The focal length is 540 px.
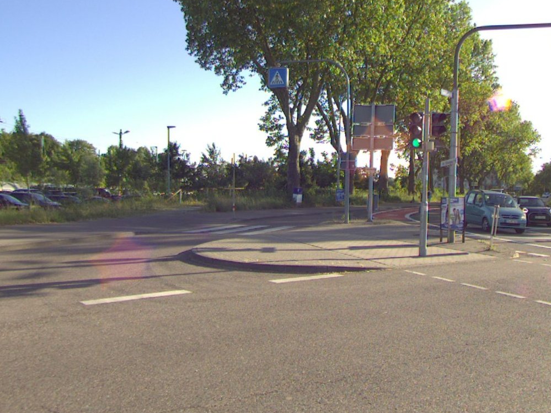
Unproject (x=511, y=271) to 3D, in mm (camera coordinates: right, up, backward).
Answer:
(4375, -1143, -10064)

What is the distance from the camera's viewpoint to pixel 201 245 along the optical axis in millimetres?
11864

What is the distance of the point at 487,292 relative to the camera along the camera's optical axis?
803 centimetres

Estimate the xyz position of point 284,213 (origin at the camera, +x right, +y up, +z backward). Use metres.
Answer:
(0.45, -0.34, -27.59)

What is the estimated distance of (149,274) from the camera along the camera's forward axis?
8909 millimetres

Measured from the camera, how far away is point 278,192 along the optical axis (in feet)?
120

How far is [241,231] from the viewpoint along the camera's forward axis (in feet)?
54.4

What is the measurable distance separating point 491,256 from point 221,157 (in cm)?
3877

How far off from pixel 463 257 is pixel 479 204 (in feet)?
38.5

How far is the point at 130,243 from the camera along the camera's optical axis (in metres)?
13.1

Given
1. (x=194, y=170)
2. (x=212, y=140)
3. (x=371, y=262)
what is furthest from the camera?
(x=212, y=140)

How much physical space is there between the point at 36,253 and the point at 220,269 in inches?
166

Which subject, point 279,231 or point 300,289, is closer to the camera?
point 300,289

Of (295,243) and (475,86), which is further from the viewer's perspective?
(475,86)

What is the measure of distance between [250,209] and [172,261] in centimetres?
1810

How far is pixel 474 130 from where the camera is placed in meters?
76.7

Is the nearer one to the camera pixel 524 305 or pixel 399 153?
pixel 524 305

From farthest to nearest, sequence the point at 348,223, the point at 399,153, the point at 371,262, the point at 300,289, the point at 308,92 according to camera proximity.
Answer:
the point at 399,153, the point at 308,92, the point at 348,223, the point at 371,262, the point at 300,289

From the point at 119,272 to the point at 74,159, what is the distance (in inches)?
1173

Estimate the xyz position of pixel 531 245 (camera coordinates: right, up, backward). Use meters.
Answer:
(7.17, -1.05, -15.19)

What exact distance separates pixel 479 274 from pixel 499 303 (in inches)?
94.4

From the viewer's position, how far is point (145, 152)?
43865mm

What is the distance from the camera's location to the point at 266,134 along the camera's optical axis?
3760cm
